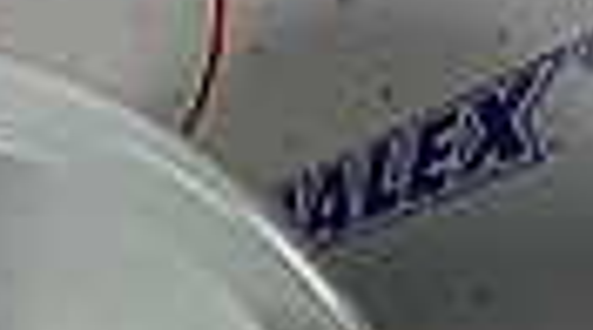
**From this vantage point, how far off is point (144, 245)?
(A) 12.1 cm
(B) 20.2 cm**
(A)

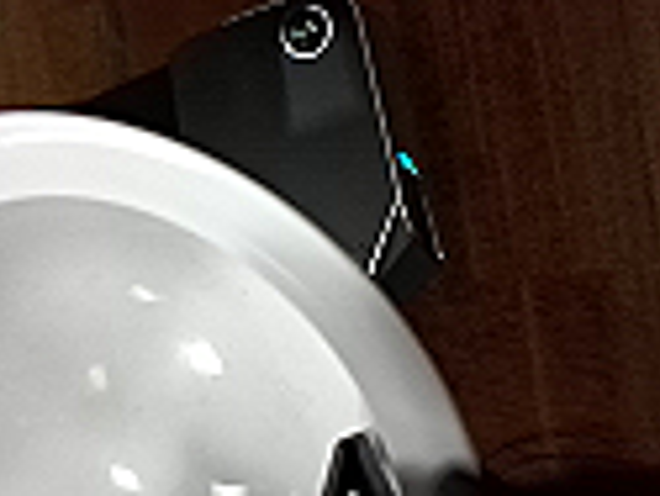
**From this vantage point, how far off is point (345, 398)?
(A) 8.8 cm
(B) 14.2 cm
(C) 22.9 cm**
(B)

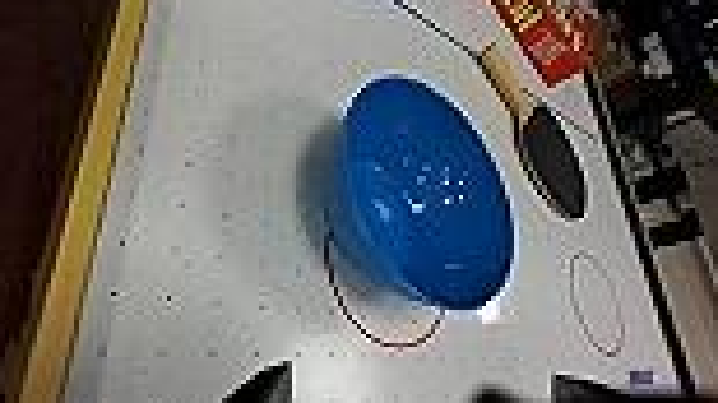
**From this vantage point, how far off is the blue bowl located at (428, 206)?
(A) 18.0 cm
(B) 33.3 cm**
(B)

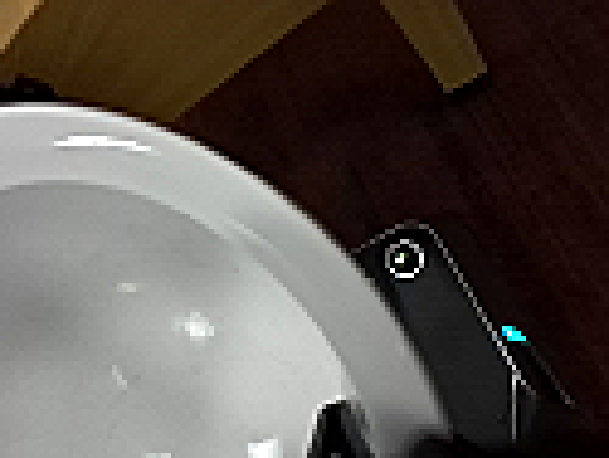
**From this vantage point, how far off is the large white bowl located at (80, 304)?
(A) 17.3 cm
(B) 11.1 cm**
(A)

